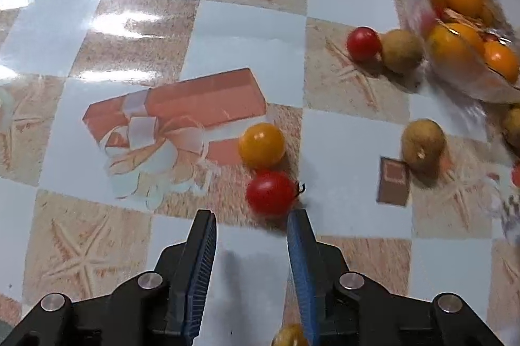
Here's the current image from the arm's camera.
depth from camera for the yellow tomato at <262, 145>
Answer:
14.3 cm
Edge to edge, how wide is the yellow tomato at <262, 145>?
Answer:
2.2 cm
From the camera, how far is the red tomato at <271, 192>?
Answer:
13.6 cm
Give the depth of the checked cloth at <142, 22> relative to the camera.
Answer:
17.8 cm
